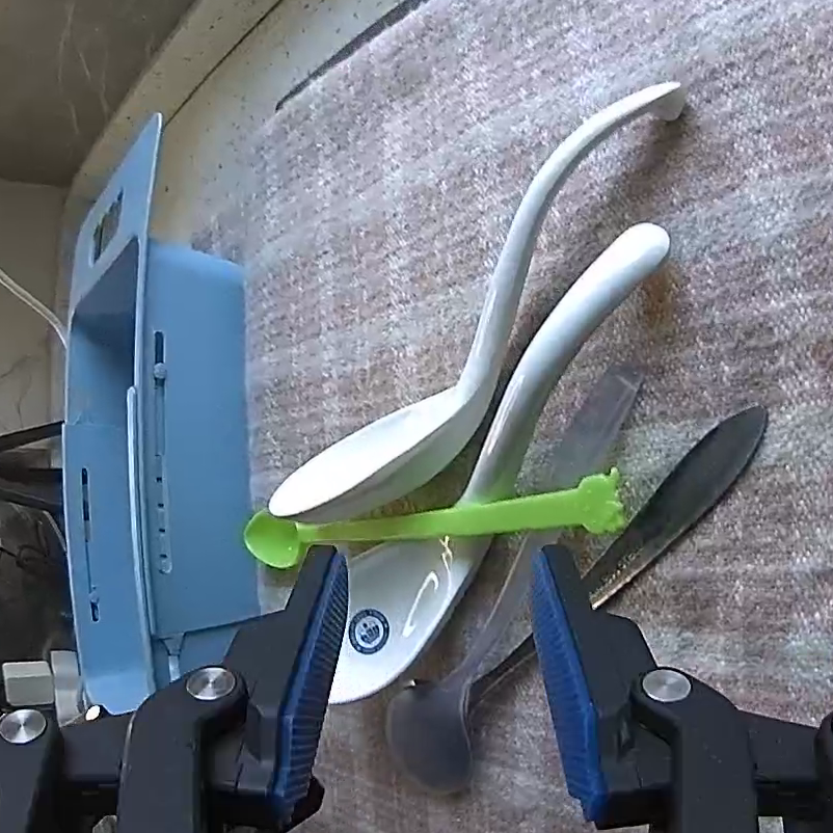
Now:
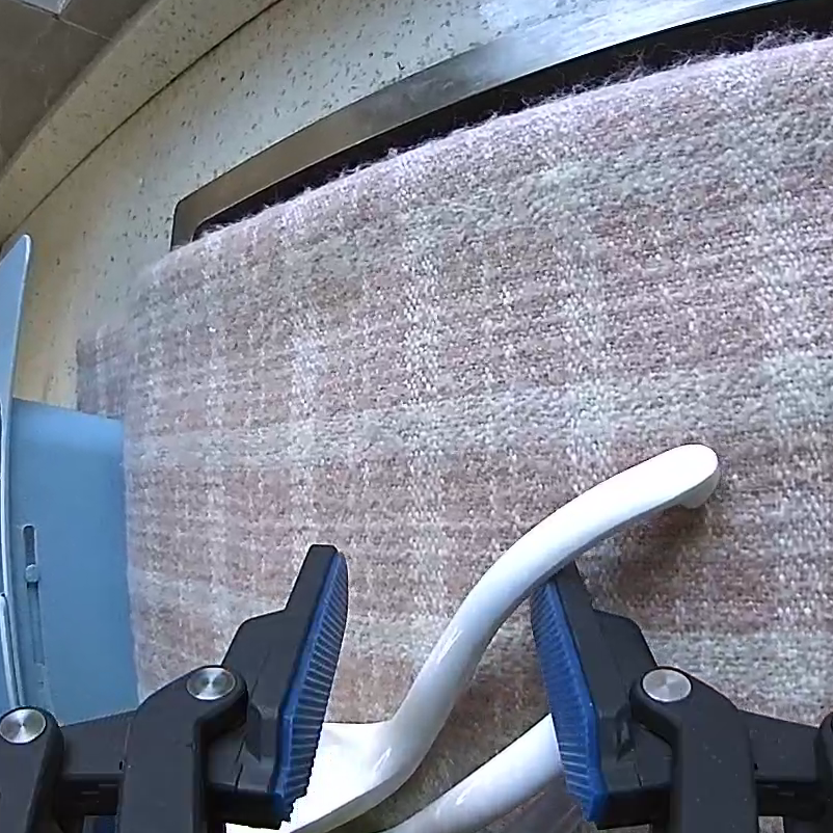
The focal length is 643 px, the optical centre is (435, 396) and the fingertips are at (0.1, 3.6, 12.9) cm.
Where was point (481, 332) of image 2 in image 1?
[515, 69]
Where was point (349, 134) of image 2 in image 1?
out of view
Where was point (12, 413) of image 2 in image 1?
[148, 247]
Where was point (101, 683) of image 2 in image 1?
[215, 479]
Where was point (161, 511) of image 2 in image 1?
[277, 298]
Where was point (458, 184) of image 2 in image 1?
out of view
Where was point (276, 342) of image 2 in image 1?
[371, 131]
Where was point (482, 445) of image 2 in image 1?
[525, 134]
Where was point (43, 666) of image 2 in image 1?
[163, 458]
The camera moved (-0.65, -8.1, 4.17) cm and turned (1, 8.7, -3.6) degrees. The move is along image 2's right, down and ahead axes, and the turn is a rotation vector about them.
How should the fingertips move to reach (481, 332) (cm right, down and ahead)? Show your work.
In image 1: (515, 69)
Lens distortion: too large to triangulate
Depth by eye ≈ 13.6 cm
Right of the camera = (x - centre x) × depth / focal length = (481 - 435) × 13.6 / 643 = 1.0 cm
Down from the camera = (y - centre y) × depth / focal length = (332 - 396) × 13.6 / 643 = -1.4 cm
From the fingertips = (right, down, depth) - fingertips = (1.0, -1.4, 13.6) - (0.1, 3.6, 12.9) = (0.9, -5.0, 0.7) cm
Between the fingers? no
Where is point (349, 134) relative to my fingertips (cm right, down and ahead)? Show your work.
In image 1: out of view, so can't triangulate
Depth by eye ≈ 22.3 cm
Right of the camera ≈ -3.2 cm
Down from the camera ≈ -9.7 cm
From the fingertips = (right, down, depth) - fingertips = (-3.2, -9.7, 22.3) - (0.1, 3.6, 12.9) = (-3.3, -13.3, 9.4) cm
Between the fingers? no
